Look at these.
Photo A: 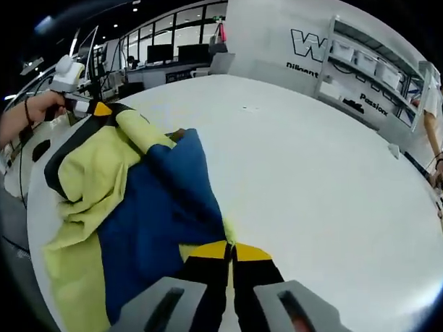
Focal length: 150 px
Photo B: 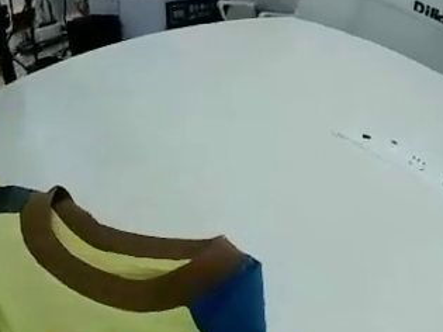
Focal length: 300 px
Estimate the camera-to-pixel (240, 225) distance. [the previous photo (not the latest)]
5.7 inches
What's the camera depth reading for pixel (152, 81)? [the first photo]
71.5 inches
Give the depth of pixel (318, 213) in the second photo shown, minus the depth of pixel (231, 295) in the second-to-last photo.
4.2 inches
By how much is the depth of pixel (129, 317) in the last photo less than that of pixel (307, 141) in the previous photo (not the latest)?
6.7 inches
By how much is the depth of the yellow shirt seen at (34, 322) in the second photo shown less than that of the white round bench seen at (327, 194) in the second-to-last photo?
2.7 inches
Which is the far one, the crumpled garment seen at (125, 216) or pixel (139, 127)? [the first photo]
pixel (139, 127)
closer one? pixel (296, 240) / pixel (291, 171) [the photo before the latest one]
pixel (296, 240)
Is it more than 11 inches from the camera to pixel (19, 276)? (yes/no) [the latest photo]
no
